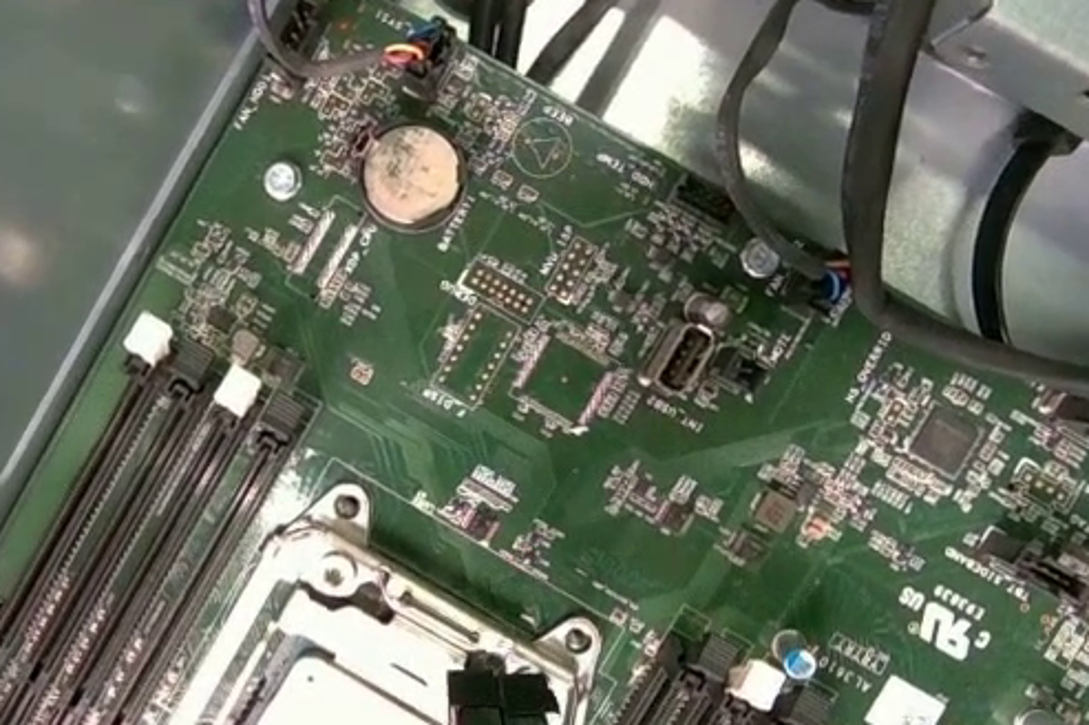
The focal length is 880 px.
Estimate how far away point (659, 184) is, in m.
0.182
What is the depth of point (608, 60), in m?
0.196
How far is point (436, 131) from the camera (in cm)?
17.8
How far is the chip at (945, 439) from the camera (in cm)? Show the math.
Actual size ≈ 1.2 cm
Opposite edges: (931, 464), (960, 414)
Apparent size = √((960 − 931)² + (464 − 414)²) = 58 px
Depth = focal length × actual size / apparent size = 880 × 1.2 / 58 = 18.2 cm
